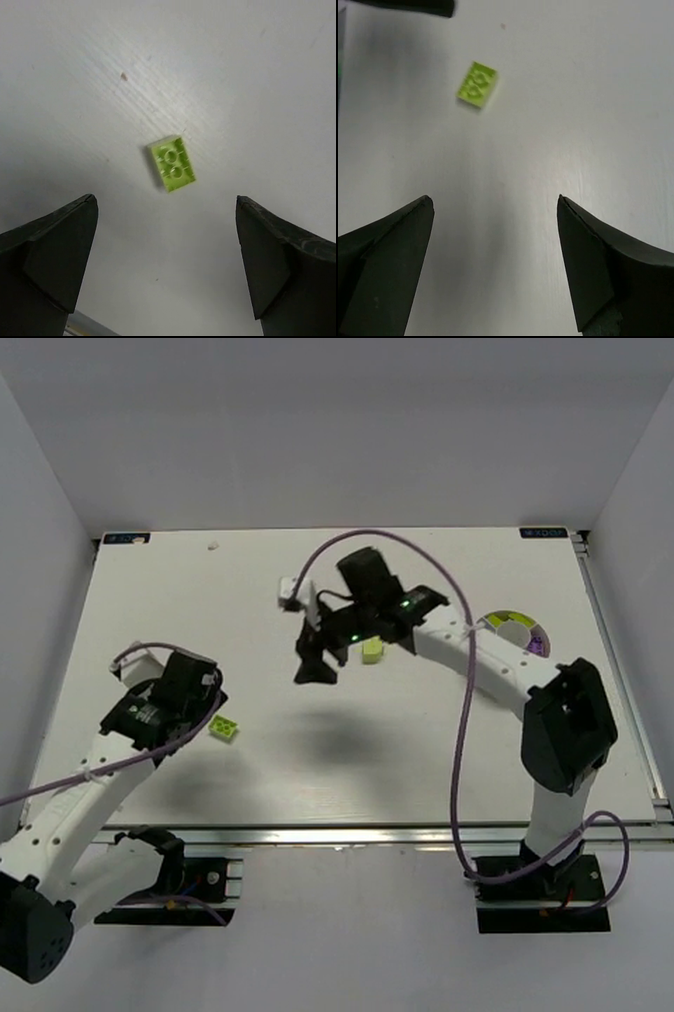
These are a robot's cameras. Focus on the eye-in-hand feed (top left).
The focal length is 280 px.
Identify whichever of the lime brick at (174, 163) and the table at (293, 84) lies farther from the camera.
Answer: The table
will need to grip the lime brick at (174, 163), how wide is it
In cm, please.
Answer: 3.1cm
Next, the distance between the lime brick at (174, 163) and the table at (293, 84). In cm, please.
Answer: 16.5cm
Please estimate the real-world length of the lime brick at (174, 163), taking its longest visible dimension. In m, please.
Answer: 0.050m
